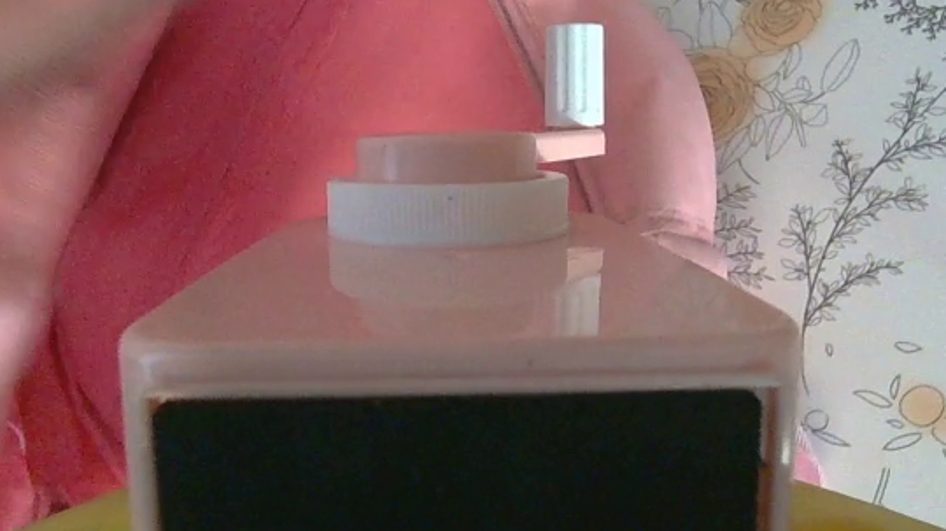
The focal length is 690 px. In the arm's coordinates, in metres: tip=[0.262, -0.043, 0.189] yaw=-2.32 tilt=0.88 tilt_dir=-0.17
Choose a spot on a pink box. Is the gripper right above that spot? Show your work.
Pink box: at (456, 337)
Going straight down, the gripper lands at: (738, 439)
Gap right in the picture ≈ 0.027 m, after correcting for the viewing angle (in raw pixels, the point is left of the landing spot)
Gap up in the picture ≈ 0.015 m
Picture right, in the arm's axes = (cos(yaw), sin(yaw)) = (cos(-2.32), sin(-2.32)) = (-0.681, -0.732)
Picture up, in the arm's axes = (-sin(yaw), cos(yaw)) = (0.732, -0.681)
Move = gap right × picture right + gap up × picture up = 0.027 × (-0.681, -0.732) + 0.015 × (0.732, -0.681) = (-0.007, -0.030) m
New position = tip + move = (0.262, -0.043) + (-0.007, -0.030) = (0.255, -0.073) m
Distance to move = √((-0.007)² + (-0.030)²) = 0.031 m
Lined up (within 0.02 m)? 0.031 ≥ 0.02, so no
